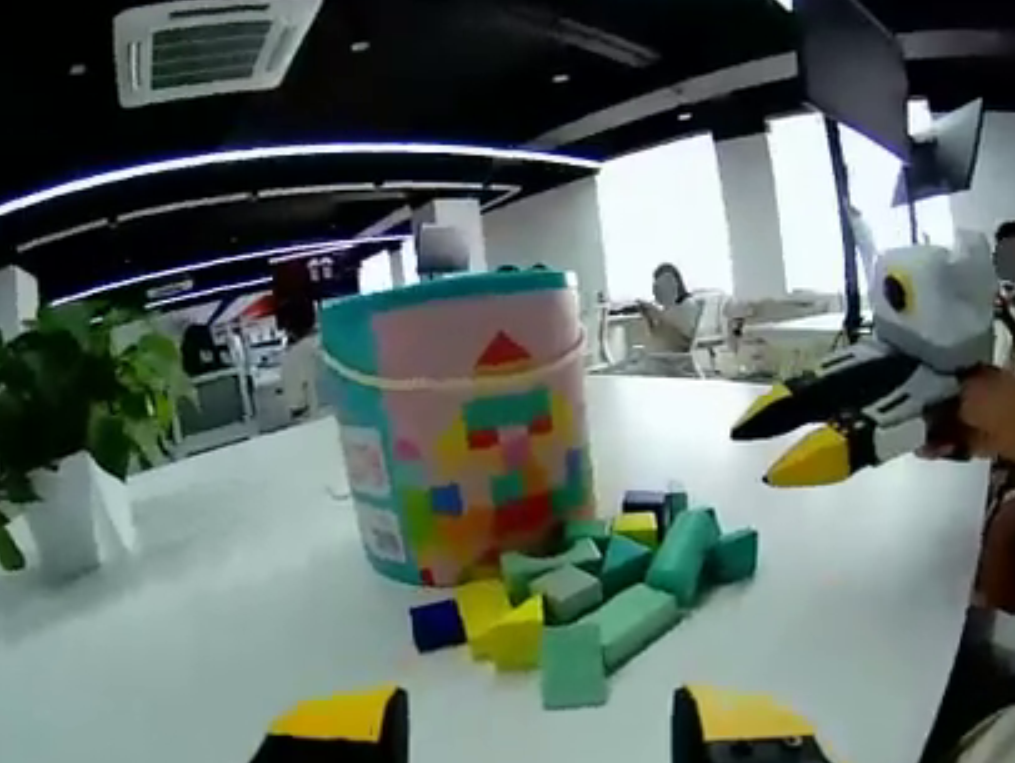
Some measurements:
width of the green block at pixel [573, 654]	30 mm
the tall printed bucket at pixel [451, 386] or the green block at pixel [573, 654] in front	The green block
